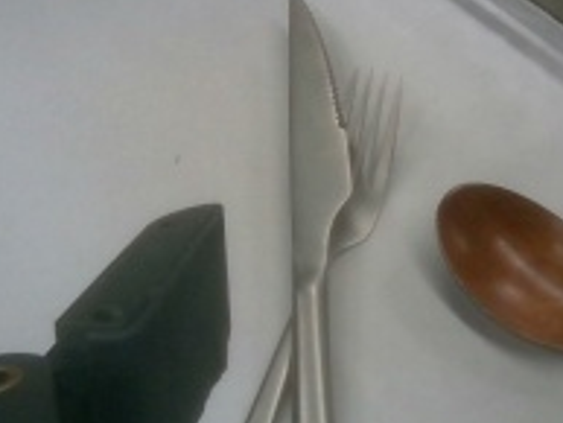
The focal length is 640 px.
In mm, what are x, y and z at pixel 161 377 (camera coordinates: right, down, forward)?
(-14, 19, 76)

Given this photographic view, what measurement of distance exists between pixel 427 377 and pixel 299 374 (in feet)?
0.129

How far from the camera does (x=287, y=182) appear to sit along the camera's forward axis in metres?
0.232

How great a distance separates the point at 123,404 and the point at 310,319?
125mm

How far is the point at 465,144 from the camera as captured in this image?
229mm

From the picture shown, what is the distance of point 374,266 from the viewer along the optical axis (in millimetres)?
211

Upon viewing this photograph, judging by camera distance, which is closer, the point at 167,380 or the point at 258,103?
the point at 167,380

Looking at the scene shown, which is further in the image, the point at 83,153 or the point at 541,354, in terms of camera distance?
the point at 83,153

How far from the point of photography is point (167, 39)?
27.7 cm

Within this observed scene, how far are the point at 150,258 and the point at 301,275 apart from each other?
0.379 ft

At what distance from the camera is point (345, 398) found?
19.1 centimetres

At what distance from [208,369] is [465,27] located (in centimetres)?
21.0

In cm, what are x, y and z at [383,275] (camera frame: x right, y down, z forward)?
(3.4, 2.1, 20.9)

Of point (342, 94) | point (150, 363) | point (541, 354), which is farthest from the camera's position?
point (342, 94)

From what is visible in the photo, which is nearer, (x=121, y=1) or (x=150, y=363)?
(x=150, y=363)

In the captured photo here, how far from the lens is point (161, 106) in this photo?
0.258 meters

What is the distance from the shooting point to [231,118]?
25.1cm

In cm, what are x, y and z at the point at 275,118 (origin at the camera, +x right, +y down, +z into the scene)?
(-0.2, -3.6, 24.8)

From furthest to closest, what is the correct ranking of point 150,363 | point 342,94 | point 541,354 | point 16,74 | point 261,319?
point 16,74, point 342,94, point 261,319, point 541,354, point 150,363

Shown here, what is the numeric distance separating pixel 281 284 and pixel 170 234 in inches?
4.82

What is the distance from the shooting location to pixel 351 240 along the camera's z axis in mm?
215

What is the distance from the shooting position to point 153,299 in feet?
0.251

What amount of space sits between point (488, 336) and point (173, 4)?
196 millimetres
